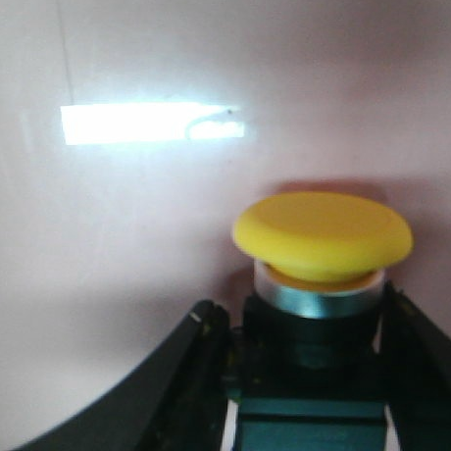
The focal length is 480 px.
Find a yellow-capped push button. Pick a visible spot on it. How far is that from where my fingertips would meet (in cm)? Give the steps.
Where the fingertips would meet: at (306, 336), depth: about 11.7 cm
Yellow-capped push button: at (315, 235), depth: about 9.9 cm
Ahead = object depth - fingertip depth = 9.9 - 11.7 = -1.8 cm
Right of the fingertips: about 0.1 cm
Down from the fingertips: about -2.5 cm
Straight-line distance = sqrt(ahead^2 + right^2 + down^2) = sqrt((-1.8)^2 + 0.1^2 + (-2.5)^2) = 3.1 cm
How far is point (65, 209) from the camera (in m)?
0.128
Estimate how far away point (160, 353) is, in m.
0.088
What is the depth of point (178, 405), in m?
0.075
